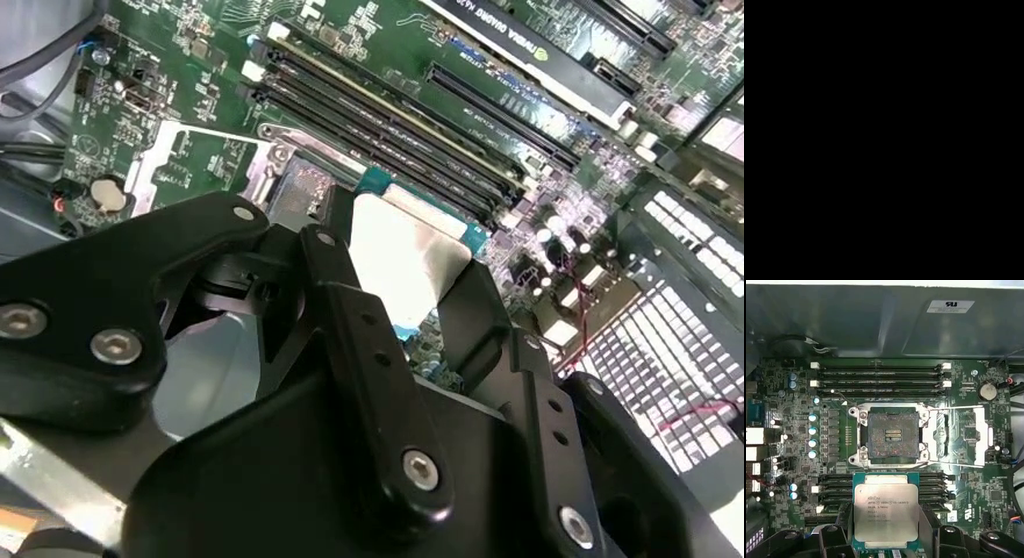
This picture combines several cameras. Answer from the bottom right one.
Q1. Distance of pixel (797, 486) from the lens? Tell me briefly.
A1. I'd estimate 10.0 inches.

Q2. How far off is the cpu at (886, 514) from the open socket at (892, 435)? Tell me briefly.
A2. Approximately 4.9 inches.

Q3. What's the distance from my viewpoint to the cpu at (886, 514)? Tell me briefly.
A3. Close to 5.9 inches.

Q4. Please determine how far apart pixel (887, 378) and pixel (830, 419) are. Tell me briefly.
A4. ~3.2 inches

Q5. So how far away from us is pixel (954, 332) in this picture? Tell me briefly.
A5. 8.4 inches from the camera.

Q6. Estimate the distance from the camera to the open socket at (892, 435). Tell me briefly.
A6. The open socket at (892, 435) sits about 10.5 inches away.

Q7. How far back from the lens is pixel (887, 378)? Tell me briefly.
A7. 10.6 inches from the camera.

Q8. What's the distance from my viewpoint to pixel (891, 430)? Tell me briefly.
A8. That's 10.5 inches.

